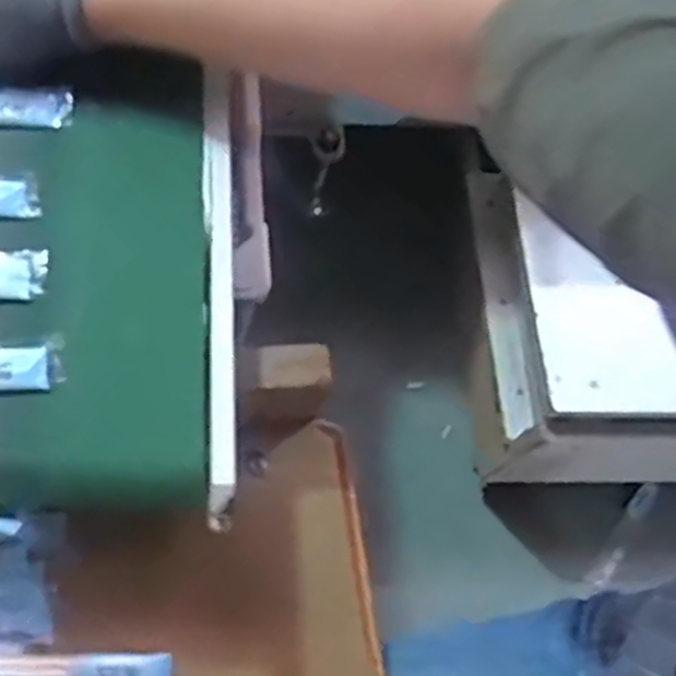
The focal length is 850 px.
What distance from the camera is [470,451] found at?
3.465 feet

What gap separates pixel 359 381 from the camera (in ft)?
3.76

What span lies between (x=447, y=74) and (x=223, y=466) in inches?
7.77

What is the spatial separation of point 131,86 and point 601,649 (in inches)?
16.17

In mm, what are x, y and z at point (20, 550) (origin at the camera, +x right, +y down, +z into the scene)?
(-165, 110, 431)

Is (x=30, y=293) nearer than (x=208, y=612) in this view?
Yes

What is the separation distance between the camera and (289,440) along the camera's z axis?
19.82 inches

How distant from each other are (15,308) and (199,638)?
0.20 m

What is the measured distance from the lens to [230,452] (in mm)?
380

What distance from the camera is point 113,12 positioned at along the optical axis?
39.7cm

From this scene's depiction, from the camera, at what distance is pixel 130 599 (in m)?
0.45

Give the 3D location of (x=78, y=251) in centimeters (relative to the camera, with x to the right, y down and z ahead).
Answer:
(-12.4, -4.1, 39.2)

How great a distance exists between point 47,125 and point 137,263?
9.5cm

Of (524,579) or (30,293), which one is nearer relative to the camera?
(30,293)

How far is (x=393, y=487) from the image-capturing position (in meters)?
1.09

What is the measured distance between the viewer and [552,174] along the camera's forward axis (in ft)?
1.04

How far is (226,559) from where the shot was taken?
475 mm

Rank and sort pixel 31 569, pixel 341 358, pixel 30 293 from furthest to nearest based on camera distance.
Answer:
1. pixel 341 358
2. pixel 31 569
3. pixel 30 293

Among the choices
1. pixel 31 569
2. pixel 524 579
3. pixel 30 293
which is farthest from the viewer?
pixel 524 579

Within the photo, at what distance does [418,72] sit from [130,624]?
0.31 metres

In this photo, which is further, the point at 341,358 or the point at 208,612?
the point at 341,358

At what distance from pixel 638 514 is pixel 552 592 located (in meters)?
0.13

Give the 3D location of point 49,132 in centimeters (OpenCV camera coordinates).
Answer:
(-14.8, -10.6, 41.6)
